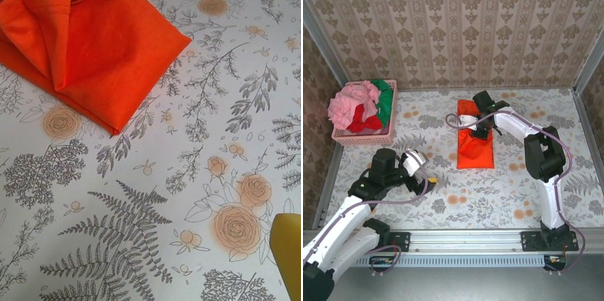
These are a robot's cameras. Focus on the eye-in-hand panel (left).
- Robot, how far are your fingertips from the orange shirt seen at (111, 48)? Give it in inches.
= 10.0
